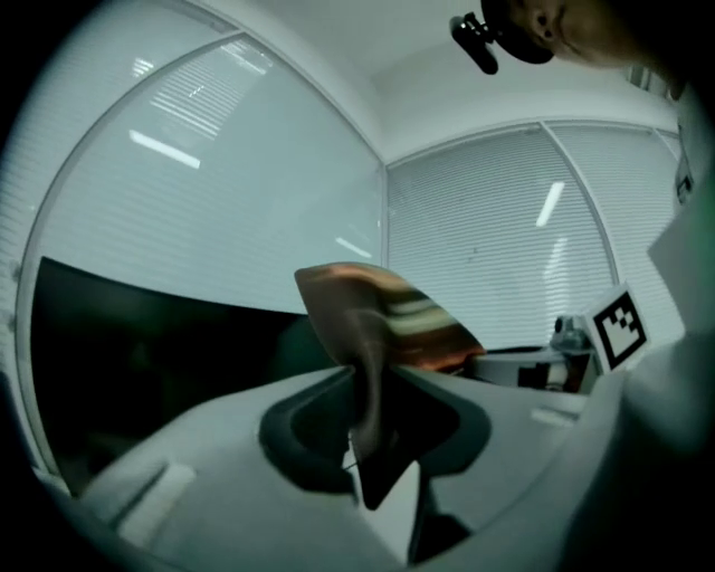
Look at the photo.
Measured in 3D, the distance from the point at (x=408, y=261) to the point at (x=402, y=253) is 3 in.
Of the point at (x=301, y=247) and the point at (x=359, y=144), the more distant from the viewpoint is the point at (x=359, y=144).
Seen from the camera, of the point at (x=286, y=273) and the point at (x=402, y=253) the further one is the point at (x=402, y=253).
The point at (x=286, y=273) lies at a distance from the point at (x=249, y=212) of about 9 in.
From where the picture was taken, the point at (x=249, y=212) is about 18 in away.
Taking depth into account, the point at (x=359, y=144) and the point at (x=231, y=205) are 41 in apart.
